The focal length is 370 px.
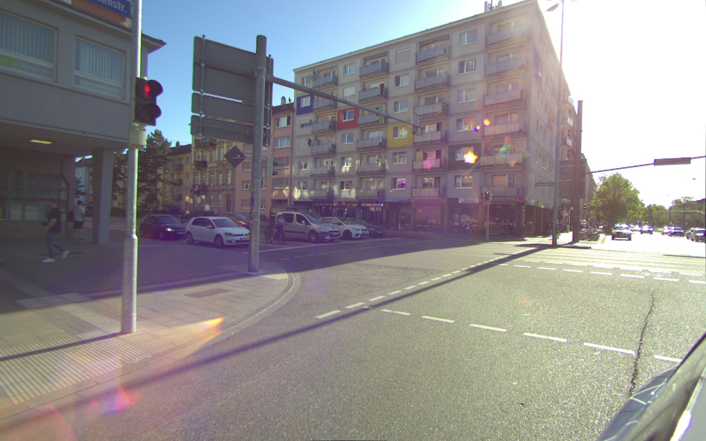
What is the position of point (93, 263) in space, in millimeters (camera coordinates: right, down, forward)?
(-7329, 1306, 10490)

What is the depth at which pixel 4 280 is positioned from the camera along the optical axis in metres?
7.94

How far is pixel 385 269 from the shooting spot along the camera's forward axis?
10380 mm

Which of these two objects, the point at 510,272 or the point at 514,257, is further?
the point at 514,257

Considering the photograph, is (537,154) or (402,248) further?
(537,154)

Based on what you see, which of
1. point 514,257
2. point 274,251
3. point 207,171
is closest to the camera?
point 514,257

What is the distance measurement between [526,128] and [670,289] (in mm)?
27865

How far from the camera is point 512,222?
34495 millimetres

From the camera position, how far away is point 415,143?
129 ft

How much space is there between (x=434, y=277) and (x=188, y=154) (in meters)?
67.5

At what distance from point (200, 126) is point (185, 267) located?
3752 millimetres

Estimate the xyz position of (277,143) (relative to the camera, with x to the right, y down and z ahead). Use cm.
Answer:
(-1049, -1026, 5376)

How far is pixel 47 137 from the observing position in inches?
546

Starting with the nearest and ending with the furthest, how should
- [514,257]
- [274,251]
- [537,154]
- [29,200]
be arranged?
[514,257] < [274,251] < [29,200] < [537,154]

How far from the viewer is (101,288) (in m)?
7.35

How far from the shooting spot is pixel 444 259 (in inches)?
507

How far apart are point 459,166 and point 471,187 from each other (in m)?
2.45

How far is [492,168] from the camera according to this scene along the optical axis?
35.9 metres

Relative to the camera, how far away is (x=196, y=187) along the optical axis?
2509 inches

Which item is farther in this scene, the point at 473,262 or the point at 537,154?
the point at 537,154

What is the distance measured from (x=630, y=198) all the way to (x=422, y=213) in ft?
195

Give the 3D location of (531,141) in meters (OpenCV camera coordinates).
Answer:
(16.71, -6.53, 33.24)

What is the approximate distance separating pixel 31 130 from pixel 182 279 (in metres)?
9.22
